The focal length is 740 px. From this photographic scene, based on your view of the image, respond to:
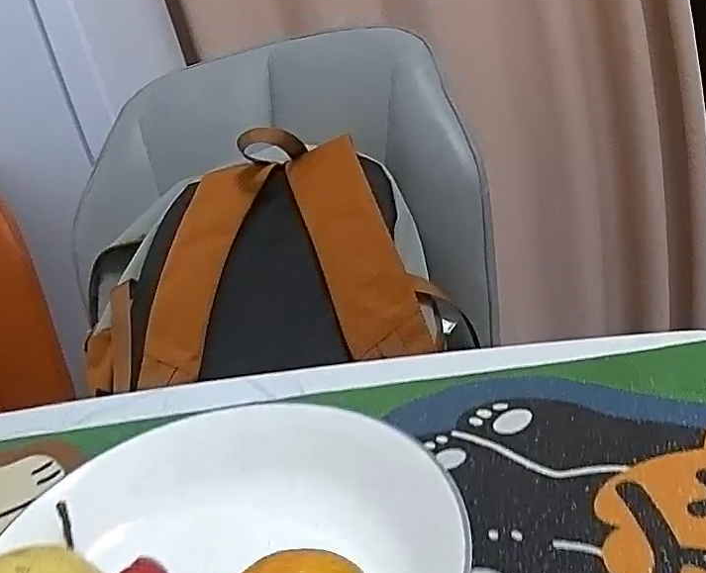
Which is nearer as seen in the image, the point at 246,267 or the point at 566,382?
the point at 566,382

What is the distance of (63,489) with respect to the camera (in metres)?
0.30

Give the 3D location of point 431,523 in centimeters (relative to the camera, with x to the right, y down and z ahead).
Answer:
(2.8, 8.1, 24.6)

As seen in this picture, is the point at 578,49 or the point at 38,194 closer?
the point at 38,194

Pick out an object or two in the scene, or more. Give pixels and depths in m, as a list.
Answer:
- plate [285,473]: 0.306 m

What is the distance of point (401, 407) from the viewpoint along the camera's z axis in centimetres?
37.5

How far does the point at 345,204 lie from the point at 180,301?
0.17m

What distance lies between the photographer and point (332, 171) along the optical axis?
2.233 feet

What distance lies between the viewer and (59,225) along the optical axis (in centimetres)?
104.3

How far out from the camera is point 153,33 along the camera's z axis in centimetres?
124.5

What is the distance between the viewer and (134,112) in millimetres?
824

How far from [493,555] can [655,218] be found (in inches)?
50.82

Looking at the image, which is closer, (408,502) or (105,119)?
(408,502)

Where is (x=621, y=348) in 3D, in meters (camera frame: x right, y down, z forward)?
(0.145, 0.029, 0.379)

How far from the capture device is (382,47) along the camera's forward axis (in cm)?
73.7

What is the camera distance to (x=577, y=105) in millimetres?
1355

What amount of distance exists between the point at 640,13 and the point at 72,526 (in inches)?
51.66

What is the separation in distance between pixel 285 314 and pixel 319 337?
1.51 inches
